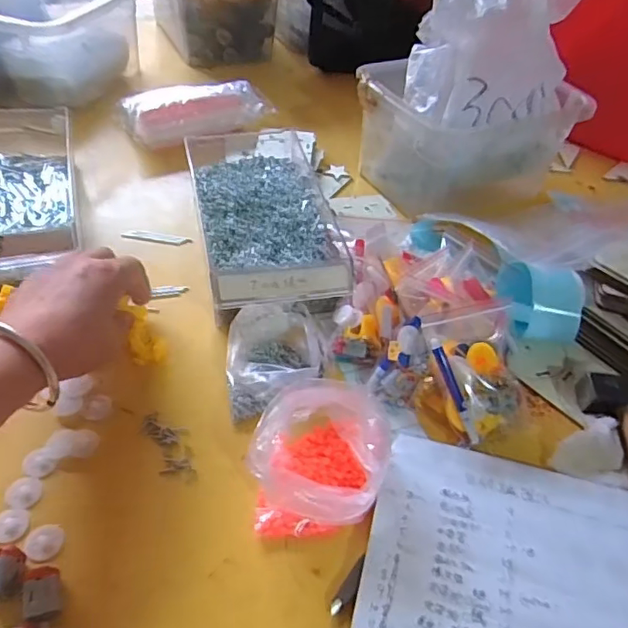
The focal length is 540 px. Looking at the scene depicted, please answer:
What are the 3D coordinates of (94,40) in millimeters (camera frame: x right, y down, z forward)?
(-289, -361, 713)

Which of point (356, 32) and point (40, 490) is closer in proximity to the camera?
point (40, 490)

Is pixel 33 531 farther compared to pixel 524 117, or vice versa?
pixel 524 117

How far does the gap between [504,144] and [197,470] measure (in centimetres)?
45.6

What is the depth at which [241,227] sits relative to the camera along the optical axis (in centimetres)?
52.9

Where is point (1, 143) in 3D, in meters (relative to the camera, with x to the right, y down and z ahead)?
(-0.363, -0.198, 0.628)

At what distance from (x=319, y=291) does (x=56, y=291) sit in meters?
0.20

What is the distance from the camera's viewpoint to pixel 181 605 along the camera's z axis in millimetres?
326

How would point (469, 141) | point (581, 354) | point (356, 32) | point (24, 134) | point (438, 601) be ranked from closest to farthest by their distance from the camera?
point (438, 601)
point (581, 354)
point (469, 141)
point (24, 134)
point (356, 32)

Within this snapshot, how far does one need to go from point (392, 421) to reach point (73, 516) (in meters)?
0.24

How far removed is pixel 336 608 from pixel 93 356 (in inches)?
8.97

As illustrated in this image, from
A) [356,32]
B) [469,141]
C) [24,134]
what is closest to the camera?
[469,141]

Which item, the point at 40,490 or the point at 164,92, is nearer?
the point at 40,490

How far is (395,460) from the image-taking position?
389mm

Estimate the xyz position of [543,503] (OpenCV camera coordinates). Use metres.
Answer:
(0.159, 0.132, 0.375)

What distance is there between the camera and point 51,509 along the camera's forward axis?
1.172ft

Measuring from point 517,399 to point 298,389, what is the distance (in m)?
0.17

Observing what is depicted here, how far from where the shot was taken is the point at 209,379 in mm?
443

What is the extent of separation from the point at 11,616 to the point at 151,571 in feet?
0.26

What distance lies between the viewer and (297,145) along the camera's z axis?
0.69 metres

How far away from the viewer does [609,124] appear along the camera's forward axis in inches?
31.32

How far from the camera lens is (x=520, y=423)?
0.44 meters

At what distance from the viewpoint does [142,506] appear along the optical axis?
36.3 centimetres
